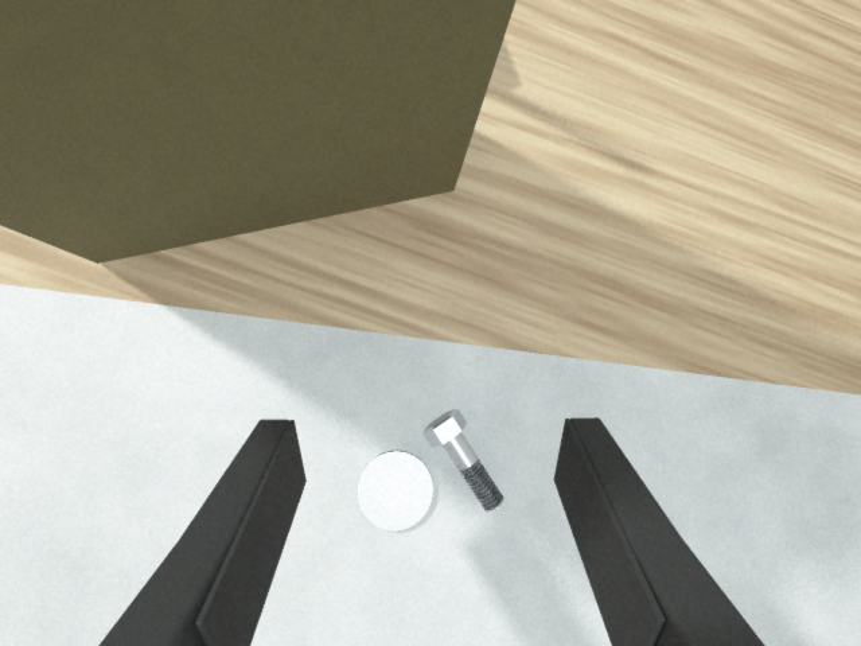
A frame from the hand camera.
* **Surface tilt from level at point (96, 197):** 90 degrees
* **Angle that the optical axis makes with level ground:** 80 degrees
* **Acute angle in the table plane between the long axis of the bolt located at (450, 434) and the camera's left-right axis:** 56 degrees
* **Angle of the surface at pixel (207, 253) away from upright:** 90 degrees
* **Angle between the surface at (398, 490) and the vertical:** 90 degrees
